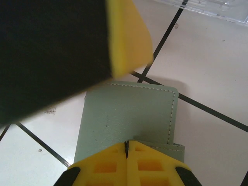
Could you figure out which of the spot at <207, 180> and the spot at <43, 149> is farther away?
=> the spot at <43, 149>
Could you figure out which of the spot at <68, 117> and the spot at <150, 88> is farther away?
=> the spot at <68, 117>
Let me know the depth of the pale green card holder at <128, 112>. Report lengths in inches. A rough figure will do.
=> approximately 4 inches
